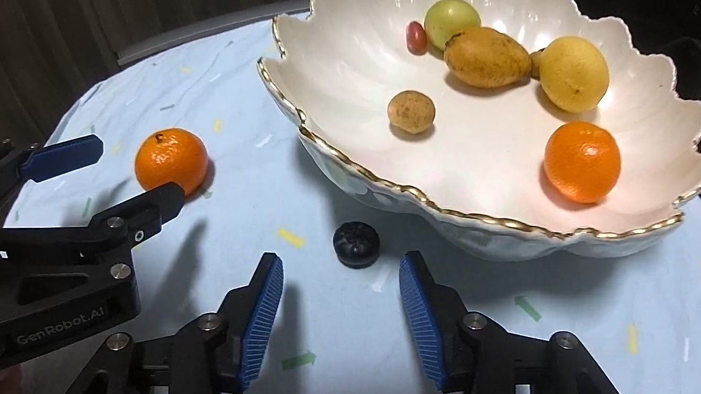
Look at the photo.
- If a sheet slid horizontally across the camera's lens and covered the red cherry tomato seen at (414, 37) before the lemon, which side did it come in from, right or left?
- left
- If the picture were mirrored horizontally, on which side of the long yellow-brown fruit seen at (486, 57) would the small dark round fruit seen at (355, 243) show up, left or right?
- right
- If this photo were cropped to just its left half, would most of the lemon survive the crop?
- no
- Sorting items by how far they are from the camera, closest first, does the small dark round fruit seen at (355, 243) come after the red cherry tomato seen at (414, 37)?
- no
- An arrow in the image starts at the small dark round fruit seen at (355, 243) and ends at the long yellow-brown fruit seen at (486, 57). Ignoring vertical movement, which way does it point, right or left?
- right
